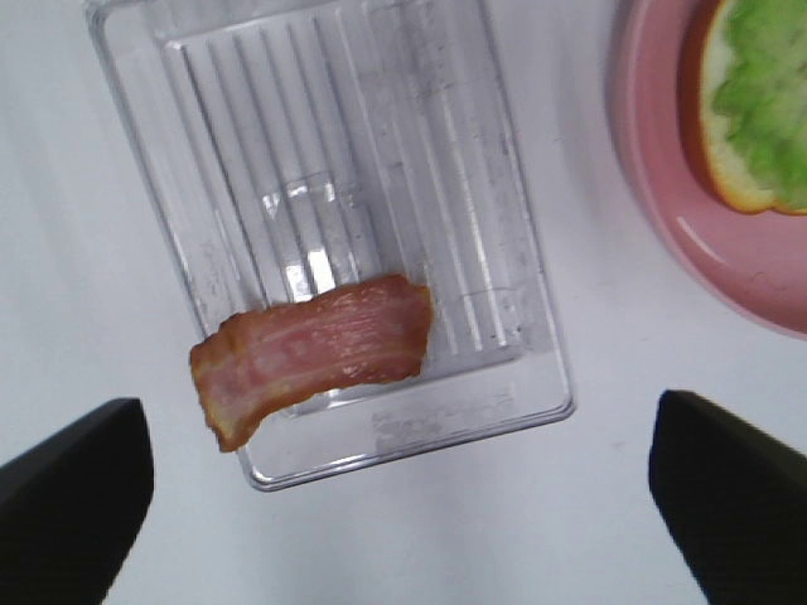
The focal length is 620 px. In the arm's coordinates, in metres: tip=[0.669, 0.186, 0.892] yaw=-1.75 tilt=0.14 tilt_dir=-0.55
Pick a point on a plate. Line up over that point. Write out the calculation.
Plate: pixel (749, 257)
Spot straight below the gripper: (375, 264)
Gap right in the image ≈ 0.166 m
Gap up in the image ≈ 0.006 m
Image right, in the arm's axes = (cos(yaw), sin(yaw)) = (cos(-1.75), sin(-1.75)) = (-0.178, -0.984)
Image up, in the arm's axes = (-sin(yaw), cos(yaw)) = (0.984, -0.178)
Move = gap right × image right + gap up × image up = 0.166 × (-0.178, -0.984) + 0.006 × (0.984, -0.178) = (-0.024, -0.164) m
Target = tip + move = (0.669, 0.186) + (-0.024, -0.164) = (0.645, 0.022) m
Length of the move = √((-0.024)² + (-0.164)²) = 0.166 m
Already lined up (within 0.02 m)? 0.166 ≥ 0.02, so no
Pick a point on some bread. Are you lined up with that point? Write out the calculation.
Bread: pixel (744, 57)
Spot straight below the gripper: (375, 264)
Gap right in the image ≈ 0.139 m
Gap up in the image ≈ 0.087 m
Image right, in the arm's axes = (cos(yaw), sin(yaw)) = (cos(-1.75), sin(-1.75)) = (-0.178, -0.984)
Image up, in the arm's axes = (-sin(yaw), cos(yaw)) = (0.984, -0.178)
Move = gap right × image right + gap up × image up = 0.139 × (-0.178, -0.984) + 0.087 × (0.984, -0.178) = (0.061, -0.152) m
Target = tip + move = (0.669, 0.186) + (0.061, -0.152) = (0.730, 0.034) m
Length of the move = √(0.061² + (-0.152)²) = 0.164 m
Lined up (within 0.02 m)? 0.164 ≥ 0.02, so no
